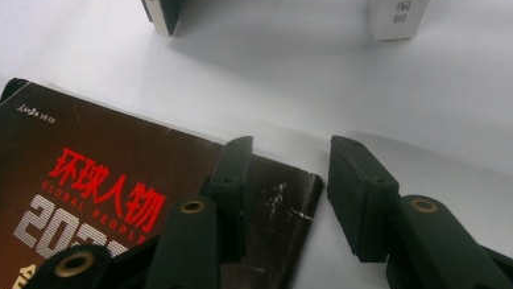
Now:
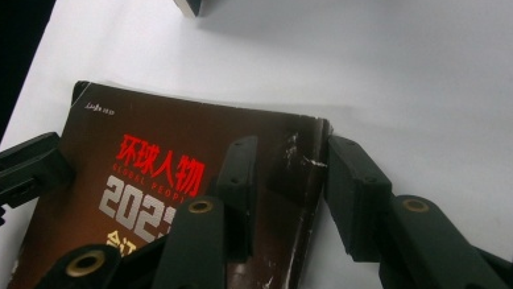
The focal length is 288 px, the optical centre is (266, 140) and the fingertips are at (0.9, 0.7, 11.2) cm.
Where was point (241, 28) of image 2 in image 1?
[219, 56]
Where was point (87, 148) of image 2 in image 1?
[10, 157]
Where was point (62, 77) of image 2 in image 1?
out of view
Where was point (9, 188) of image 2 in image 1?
out of view
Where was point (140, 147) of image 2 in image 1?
[83, 165]
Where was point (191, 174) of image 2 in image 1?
[147, 206]
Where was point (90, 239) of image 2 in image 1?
out of view
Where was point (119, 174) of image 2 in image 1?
[49, 195]
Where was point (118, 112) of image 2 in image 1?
[59, 121]
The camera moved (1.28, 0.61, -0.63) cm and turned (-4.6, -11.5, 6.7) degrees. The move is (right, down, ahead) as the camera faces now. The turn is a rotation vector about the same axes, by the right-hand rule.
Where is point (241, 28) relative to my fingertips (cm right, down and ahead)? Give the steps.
Same point in image 1: (219, 56)
Lens distortion: small
With the camera's turn undone = (219, 56) rotated by (4.6, 11.5, -6.7) degrees = (266, 35)
Shift in x = 266 - 241 = 25 px
Pixels from centre = 266 - 266 = 0 px
Depth = (focal length * move right - pixels from centre * move ahead) / shift = (288 * 1.28 - 0 * (-0.63)) / 25 = (368.64 - 0) / 25 = 368.64 / 25 = 14.7 cm
Right of the camera = (x - centre x) * depth / focal length = (241 - 266) * 14.7 / 288 = -1.3 cm
Down from the camera = (y - centre y) * depth / focal length = (28 - 140) * 14.7 / 288 = -5.7 cm
Offset = (right, down, depth) - fingertips = (-1.3, -5.7, 14.7) - (0.9, 0.7, 11.2) = (-2.2, -6.4, 3.5) cm
Between the fingers? no
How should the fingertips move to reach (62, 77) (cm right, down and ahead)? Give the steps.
Same point in image 1: out of view, so can't triangulate
Depth: about 26.7 cm
Right of the camera: about -19.1 cm
Down from the camera: about -6.0 cm
Offset = (right, down, depth) - fingertips = (-19.1, -6.0, 26.7) - (0.9, 0.7, 11.2) = (-20.0, -6.7, 15.5) cm
Between the fingers? no
